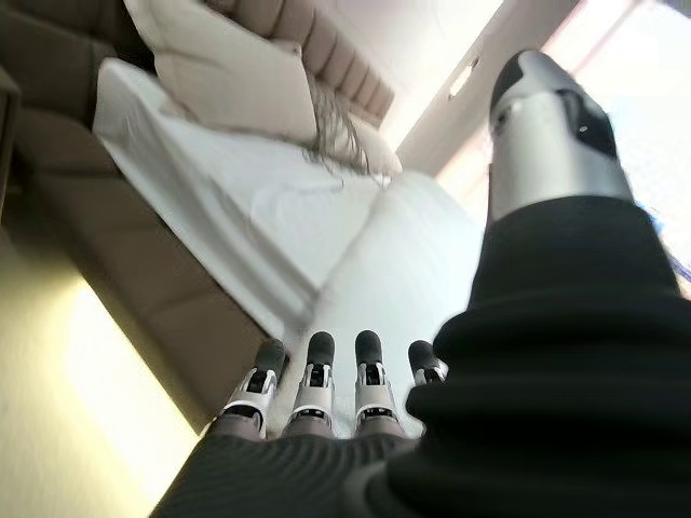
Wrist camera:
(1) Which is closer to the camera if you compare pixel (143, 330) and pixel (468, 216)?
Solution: pixel (143, 330)
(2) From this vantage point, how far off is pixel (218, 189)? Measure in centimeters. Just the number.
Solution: 66.9
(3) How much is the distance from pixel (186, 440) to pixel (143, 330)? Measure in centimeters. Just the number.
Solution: 18.5
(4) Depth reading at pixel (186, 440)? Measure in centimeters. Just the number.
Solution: 51.0
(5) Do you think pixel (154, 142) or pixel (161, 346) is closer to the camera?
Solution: pixel (161, 346)
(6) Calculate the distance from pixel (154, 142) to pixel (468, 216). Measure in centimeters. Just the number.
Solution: 100.0
